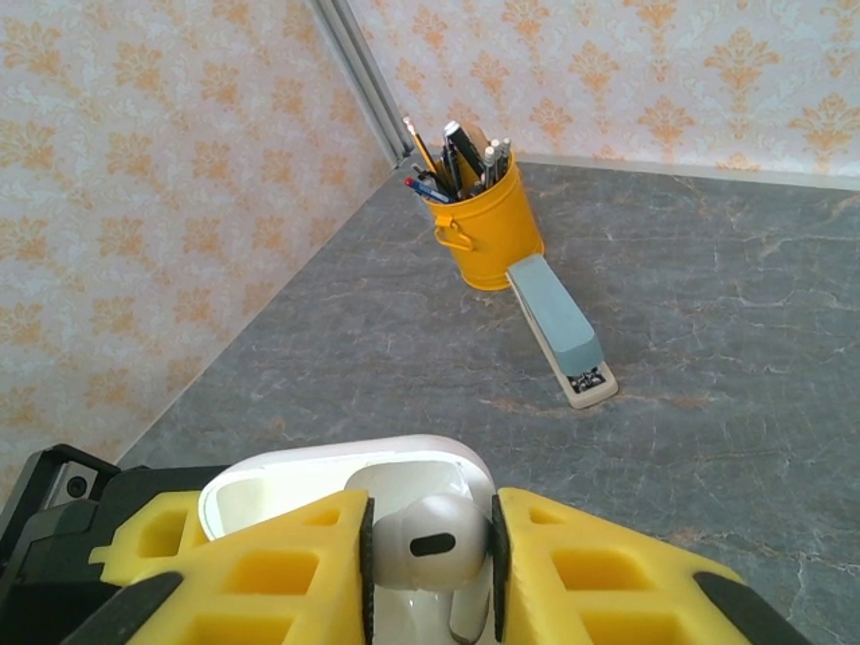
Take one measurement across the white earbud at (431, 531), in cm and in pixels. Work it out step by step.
Physical span ≈ 1.5 cm
Endpoints: (431, 496), (431, 590)
Span in the image = 590 − 496 = 94 px
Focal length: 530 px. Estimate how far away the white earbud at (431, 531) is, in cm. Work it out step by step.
Distance = focal length × physical span ÷ span in the image = 530 × 1.5 ÷ 94 = 8.5 cm
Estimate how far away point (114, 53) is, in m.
0.560
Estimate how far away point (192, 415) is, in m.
0.597
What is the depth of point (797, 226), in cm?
44.5
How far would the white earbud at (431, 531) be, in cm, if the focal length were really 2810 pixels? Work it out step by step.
Distance = focal length × physical span ÷ span in the image = 2810 × 1.5 ÷ 94 = 44.8 cm
